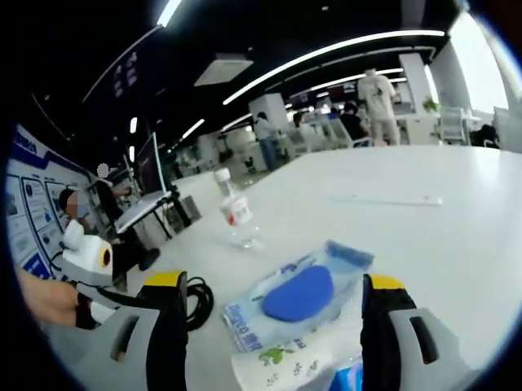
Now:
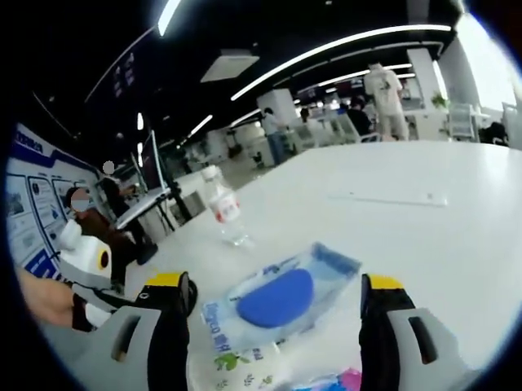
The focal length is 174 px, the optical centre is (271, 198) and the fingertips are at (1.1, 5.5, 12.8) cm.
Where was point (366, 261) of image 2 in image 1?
[376, 256]
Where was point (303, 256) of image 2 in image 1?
[317, 253]
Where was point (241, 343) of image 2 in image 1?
[273, 339]
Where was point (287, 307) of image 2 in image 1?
[310, 301]
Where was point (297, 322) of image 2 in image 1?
[322, 314]
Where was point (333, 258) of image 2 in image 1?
[348, 253]
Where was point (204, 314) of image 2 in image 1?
[228, 315]
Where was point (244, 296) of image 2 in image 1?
[266, 295]
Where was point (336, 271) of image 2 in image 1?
[351, 265]
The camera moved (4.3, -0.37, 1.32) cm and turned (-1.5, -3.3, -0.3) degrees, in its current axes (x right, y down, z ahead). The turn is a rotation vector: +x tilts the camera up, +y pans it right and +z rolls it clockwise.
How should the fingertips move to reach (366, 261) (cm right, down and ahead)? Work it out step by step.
Match in image 1: (376, 256)
Lens distortion: too large to triangulate
Depth ≈ 21.3 cm
Right of the camera ≈ 13.8 cm
Down from the camera ≈ 9.2 cm
From the fingertips = (right, down, depth) - fingertips = (13.8, 9.2, 21.3) - (1.1, 5.5, 12.8) = (12.7, 3.7, 8.5) cm
Between the fingers? no
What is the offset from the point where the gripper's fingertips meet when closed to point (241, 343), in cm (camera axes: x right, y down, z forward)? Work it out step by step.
Match in image 1: (273, 339)
Lens distortion: too large to triangulate
Depth ≈ 14.3 cm
Right of the camera ≈ -3.5 cm
Down from the camera ≈ 16.4 cm
From the fingertips = (right, down, depth) - fingertips = (-3.5, 16.4, 14.3) - (1.1, 5.5, 12.8) = (-4.6, 10.9, 1.5) cm
Between the fingers? no
